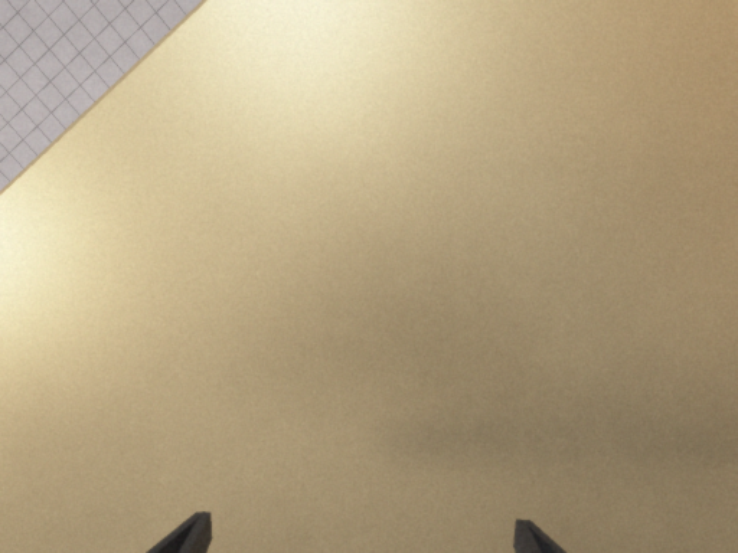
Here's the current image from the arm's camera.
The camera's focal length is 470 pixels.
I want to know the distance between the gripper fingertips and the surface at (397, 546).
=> 5.2 cm
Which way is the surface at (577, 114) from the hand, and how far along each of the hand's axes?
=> 6.1 cm to the right; 11.1 cm up; 3.1 cm forward
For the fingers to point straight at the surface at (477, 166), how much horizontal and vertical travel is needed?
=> 3.4 cm to the right; 9.7 cm up
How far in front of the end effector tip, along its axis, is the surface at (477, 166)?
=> 3.2 cm
